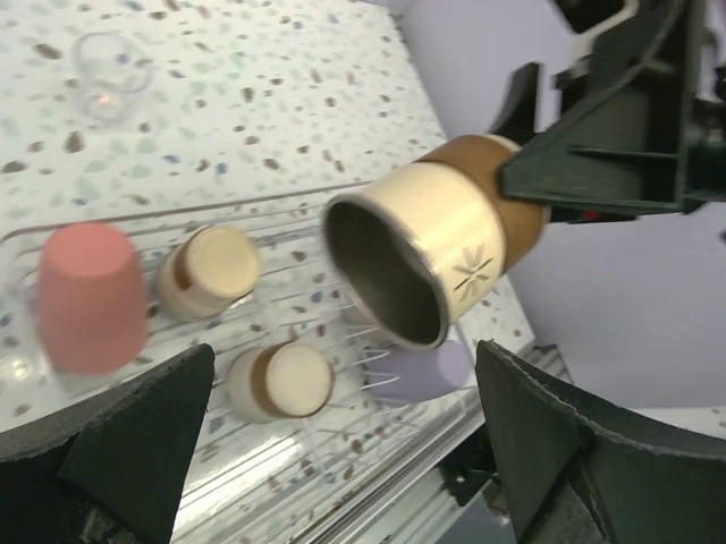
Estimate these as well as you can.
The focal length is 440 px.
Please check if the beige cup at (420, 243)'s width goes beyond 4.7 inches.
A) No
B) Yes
A) No
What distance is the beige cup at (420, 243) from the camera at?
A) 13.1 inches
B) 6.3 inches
B) 6.3 inches
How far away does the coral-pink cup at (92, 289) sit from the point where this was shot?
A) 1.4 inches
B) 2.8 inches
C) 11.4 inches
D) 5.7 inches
C) 11.4 inches
